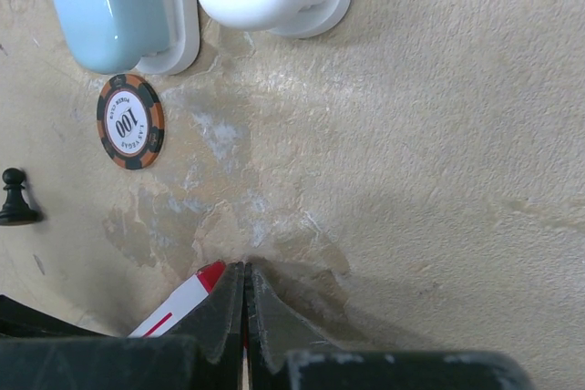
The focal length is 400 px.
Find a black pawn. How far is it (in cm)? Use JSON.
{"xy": [17, 214], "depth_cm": 21.9}
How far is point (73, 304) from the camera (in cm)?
23.4
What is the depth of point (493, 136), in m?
0.098
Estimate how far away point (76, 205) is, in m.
0.208
